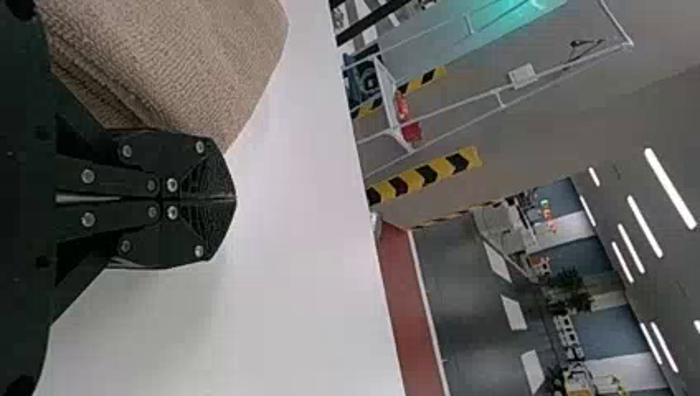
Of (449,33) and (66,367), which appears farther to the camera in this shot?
(449,33)

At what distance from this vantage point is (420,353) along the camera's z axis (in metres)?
2.583

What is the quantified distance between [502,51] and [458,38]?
1.040 ft

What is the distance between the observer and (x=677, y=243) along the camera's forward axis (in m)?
5.687

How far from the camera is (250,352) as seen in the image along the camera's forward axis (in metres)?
0.210

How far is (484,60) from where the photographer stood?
2158 mm

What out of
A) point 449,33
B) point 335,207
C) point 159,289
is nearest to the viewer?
point 159,289

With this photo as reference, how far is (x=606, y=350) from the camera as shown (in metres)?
11.908

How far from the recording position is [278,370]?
22.4 cm

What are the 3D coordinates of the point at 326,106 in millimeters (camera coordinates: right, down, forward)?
(-35, -107, 426)

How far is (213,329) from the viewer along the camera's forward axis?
0.644 ft

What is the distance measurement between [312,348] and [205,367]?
9.0cm

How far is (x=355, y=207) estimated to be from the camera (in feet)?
1.302

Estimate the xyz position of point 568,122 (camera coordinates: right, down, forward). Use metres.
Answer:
(1.093, -0.377, 1.824)

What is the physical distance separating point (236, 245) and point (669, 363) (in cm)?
1354.5

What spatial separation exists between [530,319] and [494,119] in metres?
7.710

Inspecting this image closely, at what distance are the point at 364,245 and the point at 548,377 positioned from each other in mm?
8950

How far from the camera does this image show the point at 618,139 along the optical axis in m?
2.060

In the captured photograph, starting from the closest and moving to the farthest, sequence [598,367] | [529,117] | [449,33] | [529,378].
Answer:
[529,117]
[449,33]
[529,378]
[598,367]

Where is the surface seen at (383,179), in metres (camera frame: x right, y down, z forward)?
(0.179, -0.110, 2.260)

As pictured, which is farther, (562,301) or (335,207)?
(562,301)

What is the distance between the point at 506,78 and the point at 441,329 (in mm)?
2104

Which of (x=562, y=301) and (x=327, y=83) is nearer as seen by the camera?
(x=327, y=83)
